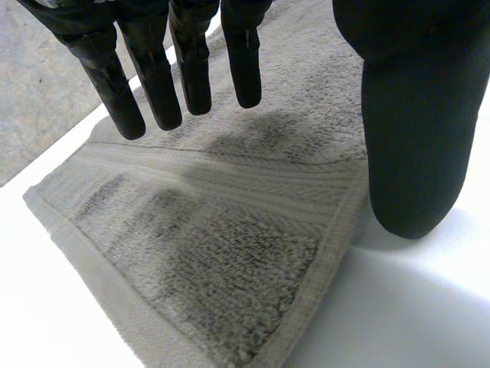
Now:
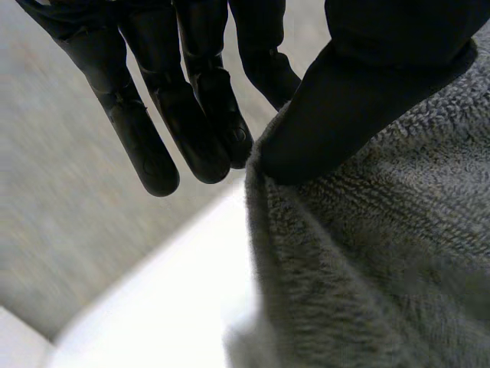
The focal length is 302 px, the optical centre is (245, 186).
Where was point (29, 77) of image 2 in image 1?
out of view
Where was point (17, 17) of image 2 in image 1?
out of view
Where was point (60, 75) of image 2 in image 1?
out of view
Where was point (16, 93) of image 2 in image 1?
out of view
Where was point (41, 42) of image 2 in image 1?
out of view
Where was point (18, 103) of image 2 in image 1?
out of view
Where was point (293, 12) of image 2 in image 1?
out of view
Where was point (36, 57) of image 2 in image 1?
out of view
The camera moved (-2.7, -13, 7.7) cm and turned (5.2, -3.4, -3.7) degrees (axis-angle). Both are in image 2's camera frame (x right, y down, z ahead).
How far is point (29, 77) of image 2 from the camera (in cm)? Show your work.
In image 1: out of view, so can't triangulate
Estimated depth ≈ 50.0 cm
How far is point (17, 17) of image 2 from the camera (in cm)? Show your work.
In image 1: out of view, so can't triangulate
Estimated depth ≈ 48.3 cm
